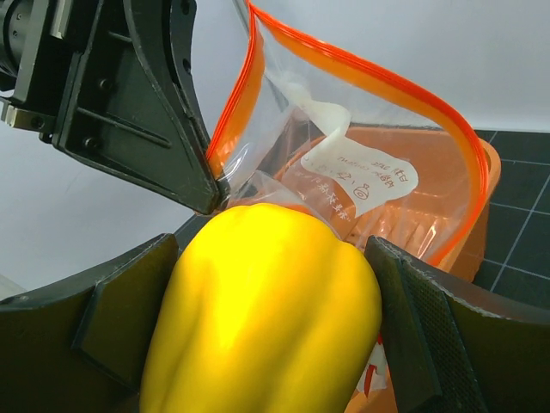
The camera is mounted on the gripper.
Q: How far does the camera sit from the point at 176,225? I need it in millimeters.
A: 884 millimeters
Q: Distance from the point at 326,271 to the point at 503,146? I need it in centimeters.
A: 63.2 centimeters
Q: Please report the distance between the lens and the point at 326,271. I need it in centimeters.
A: 10.2 centimeters
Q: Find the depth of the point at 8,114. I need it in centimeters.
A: 14.6 centimeters
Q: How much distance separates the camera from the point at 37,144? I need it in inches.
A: 25.5 inches
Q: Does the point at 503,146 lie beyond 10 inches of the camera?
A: yes
